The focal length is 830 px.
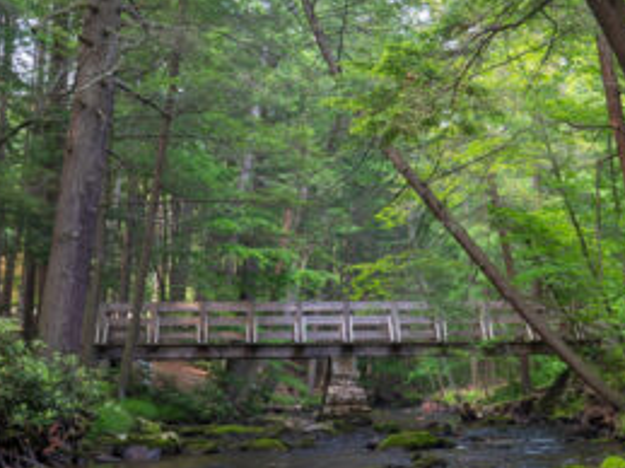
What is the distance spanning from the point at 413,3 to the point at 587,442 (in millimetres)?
7211

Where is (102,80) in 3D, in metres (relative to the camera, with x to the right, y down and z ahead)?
(-2.93, -2.17, 12.46)

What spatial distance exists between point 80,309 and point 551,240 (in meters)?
7.96

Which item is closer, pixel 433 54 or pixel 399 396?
pixel 433 54

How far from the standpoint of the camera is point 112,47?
40.3 ft

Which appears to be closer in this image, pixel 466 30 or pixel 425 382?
pixel 466 30

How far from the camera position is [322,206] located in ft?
76.7

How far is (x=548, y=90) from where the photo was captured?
1353 centimetres

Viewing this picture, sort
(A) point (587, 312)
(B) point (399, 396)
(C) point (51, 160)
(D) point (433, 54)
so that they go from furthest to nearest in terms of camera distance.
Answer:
(B) point (399, 396) > (C) point (51, 160) > (A) point (587, 312) > (D) point (433, 54)

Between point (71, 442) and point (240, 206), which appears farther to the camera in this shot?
point (240, 206)

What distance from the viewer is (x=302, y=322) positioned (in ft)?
63.7

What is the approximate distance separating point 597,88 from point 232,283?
13378 mm

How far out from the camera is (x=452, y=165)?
13.2m

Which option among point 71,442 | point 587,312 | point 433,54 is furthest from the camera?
point 587,312

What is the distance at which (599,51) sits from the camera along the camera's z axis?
37.6 feet

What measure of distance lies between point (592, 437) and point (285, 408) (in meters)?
11.1

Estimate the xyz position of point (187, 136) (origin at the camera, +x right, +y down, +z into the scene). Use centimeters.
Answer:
(-242, -192, 1708)

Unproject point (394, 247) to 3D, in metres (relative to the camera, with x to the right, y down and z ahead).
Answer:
(2.82, 0.46, 28.02)

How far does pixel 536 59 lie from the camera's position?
1238cm

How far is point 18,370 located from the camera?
32.5ft

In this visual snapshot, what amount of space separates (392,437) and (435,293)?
12.5 feet

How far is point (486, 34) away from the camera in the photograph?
632 cm

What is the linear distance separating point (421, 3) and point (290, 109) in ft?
37.4
